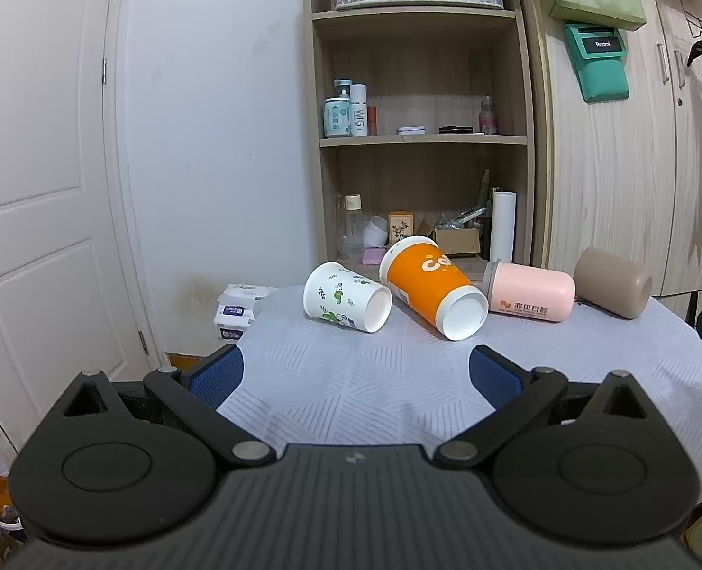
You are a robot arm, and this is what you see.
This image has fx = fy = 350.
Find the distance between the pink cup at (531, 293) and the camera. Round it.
37 centimetres

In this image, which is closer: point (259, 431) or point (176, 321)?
Point (259, 431)

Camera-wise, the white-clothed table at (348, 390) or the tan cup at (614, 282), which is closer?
The white-clothed table

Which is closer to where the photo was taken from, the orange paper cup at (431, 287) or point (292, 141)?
The orange paper cup at (431, 287)

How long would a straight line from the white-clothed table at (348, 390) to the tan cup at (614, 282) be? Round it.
36 centimetres

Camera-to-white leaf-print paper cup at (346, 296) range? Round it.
38 centimetres

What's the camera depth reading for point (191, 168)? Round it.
111 centimetres

